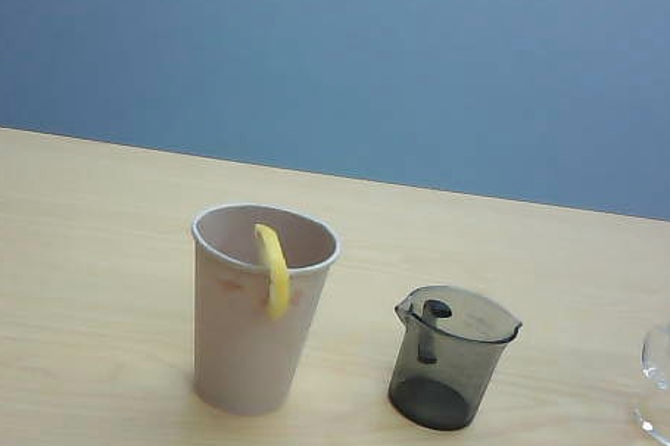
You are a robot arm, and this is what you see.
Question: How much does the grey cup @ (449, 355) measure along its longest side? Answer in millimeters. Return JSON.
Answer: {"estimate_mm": 81}

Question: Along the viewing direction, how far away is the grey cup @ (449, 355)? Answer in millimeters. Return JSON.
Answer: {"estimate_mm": 339}

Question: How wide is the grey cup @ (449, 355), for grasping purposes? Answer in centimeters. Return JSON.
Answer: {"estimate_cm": 5.0}

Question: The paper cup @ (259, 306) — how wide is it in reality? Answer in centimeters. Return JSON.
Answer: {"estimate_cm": 5.9}

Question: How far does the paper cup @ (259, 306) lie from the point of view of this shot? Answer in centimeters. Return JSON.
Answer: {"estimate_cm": 30.3}

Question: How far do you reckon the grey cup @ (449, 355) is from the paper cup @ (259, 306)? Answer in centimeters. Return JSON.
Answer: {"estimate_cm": 10.5}

